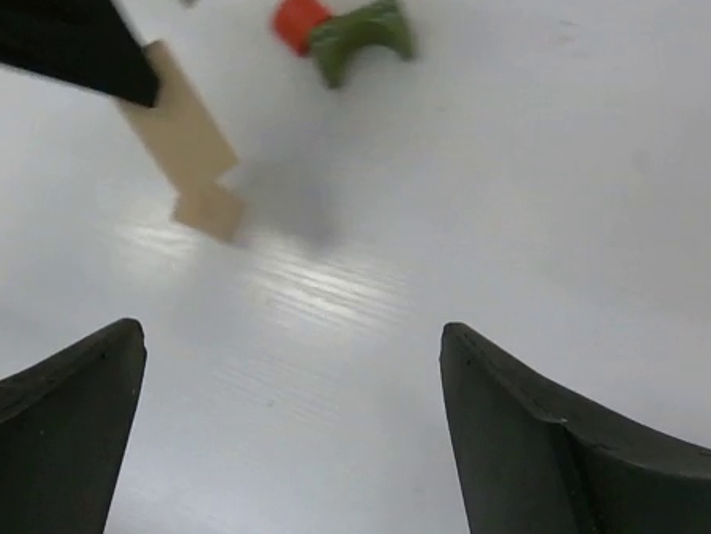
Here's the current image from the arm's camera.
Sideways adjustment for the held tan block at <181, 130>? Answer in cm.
5.0 left
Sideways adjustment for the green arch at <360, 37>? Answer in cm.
3.3 right
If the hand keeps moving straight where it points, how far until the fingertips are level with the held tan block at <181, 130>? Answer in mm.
123
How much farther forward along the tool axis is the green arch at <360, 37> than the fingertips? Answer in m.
0.272
